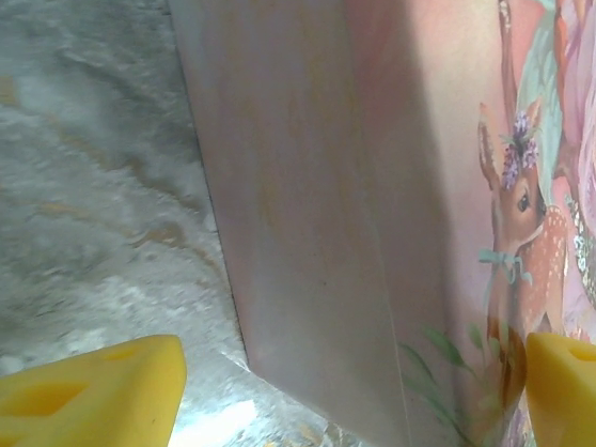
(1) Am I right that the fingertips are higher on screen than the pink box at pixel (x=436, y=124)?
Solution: No.
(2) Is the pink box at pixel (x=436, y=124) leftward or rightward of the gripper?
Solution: Right.
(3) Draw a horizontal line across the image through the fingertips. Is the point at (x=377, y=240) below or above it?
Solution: Above.
